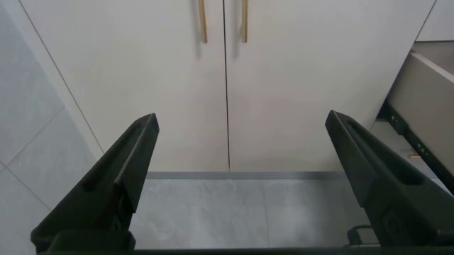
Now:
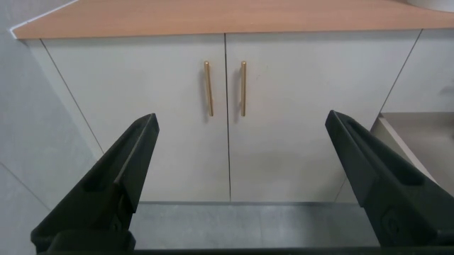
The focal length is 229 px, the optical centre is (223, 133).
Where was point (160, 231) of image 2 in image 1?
[149, 206]
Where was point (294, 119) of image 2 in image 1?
[307, 52]
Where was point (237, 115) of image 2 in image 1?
[237, 46]
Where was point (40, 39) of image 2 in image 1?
out of view
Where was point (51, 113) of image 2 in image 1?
[4, 38]
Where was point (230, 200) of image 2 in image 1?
[229, 169]
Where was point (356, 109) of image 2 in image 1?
[385, 36]
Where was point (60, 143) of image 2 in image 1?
[19, 79]
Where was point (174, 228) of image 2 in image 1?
[165, 203]
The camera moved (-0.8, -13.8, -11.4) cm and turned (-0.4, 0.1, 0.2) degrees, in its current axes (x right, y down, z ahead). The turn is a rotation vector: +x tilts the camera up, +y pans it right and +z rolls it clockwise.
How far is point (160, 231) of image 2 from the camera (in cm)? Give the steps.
Match in image 1: (149, 206)
Lens distortion: small
Corrected for the turn = (149, 206) rotated by (0.4, -0.1, -0.2) degrees = (149, 205)
Parallax in y = 205 - 231 = -26 px
Pixels from centre = 205 - 133 = 72 px
Depth = (focal length * move down - pixels from centre * move ahead) / parallax = (229 * (-13.8) - 72 * (-11.4)) / (-26) = (-3160.2 - (-820.8)) / (-26) = -2339.4 / (-26) = 90.0 cm
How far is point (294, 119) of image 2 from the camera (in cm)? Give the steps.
Match in image 1: (307, 52)
Lens distortion: small
Corrected for the turn = (307, 52) rotated by (0.4, -0.1, -0.2) degrees = (306, 50)
Parallax in y = 50 - 119 = -69 px
Pixels from centre = 50 - 133 = -83 px
Depth = (focal length * move down - pixels from centre * move ahead) / parallax = (229 * (-13.8) - (-83) * (-11.4)) / (-69) = (-3160.2 - 946.2) / (-69) = -4106.4 / (-69) = 59.5 cm
